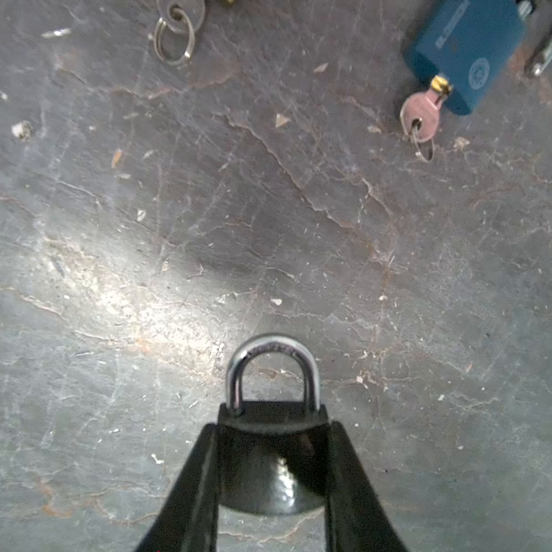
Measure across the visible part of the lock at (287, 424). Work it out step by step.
True size ≈ 3.0 cm
Edge pixels: (219, 426), (328, 423)
Apparent size = sqrt((328 - 219)^2 + (426 - 423)^2) = 109 px
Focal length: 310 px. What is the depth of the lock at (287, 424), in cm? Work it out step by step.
Depth = focal length * true size / apparent size = 310 * 3.0 / 109 = 8.5 cm
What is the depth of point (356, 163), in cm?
13.9
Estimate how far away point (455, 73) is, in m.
0.12
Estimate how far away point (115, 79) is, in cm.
11.0
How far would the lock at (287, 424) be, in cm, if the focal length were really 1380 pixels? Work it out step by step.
Depth = focal length * true size / apparent size = 1380 * 3.0 / 109 = 38.0 cm
